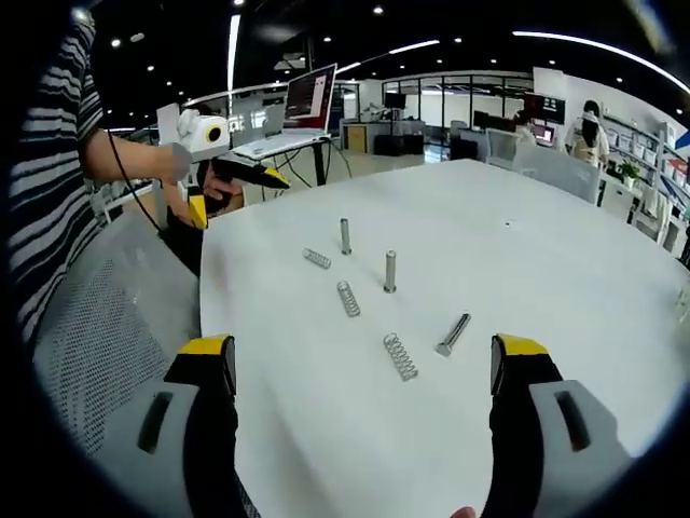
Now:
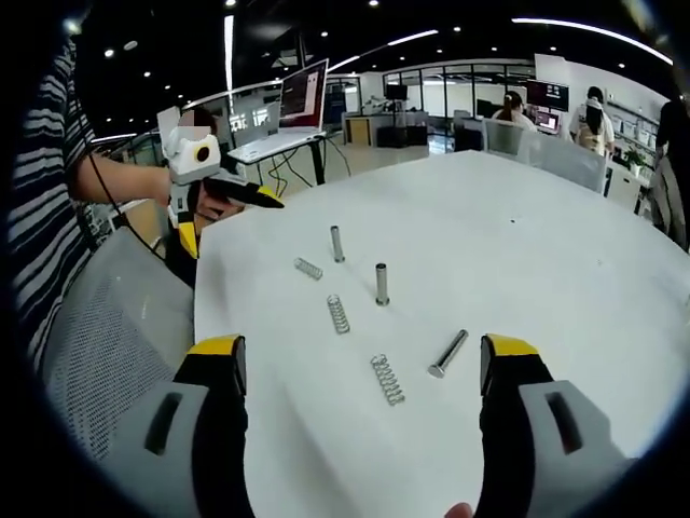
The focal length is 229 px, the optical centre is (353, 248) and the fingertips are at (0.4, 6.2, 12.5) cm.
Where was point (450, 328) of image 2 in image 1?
[452, 315]
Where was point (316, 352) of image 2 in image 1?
[328, 333]
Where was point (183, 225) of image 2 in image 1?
[194, 197]
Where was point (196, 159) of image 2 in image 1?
[208, 138]
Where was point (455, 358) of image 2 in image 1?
[459, 337]
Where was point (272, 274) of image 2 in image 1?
[279, 264]
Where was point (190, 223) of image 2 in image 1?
[200, 196]
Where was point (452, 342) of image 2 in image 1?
[456, 325]
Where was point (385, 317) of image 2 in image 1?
[392, 303]
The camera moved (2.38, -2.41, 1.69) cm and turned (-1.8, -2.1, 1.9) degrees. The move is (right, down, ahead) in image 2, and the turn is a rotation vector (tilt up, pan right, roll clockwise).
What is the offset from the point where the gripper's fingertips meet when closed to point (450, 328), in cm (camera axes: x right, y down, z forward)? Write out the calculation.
Same point in image 1: (452, 315)
Lens distortion: too large to triangulate
Depth by eye: about 23.1 cm
Right of the camera: about 10.8 cm
Down from the camera: about 9.0 cm
From the fingertips = (right, down, depth) - fingertips = (10.8, 9.0, 23.1) - (0.4, 6.2, 12.5) = (10.4, 2.8, 10.6) cm
If I closed now, would that point be between the fingertips? no
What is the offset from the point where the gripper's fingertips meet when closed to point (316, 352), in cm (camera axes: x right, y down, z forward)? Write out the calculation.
Same point in image 1: (328, 333)
Lens distortion: too large to triangulate
Depth by eye: about 22.7 cm
Right of the camera: about -4.0 cm
Down from the camera: about 11.2 cm
From the fingertips = (right, down, depth) - fingertips = (-4.0, 11.2, 22.7) - (0.4, 6.2, 12.5) = (-4.4, 5.0, 10.2) cm
If I closed now, would that point be between the fingertips? no
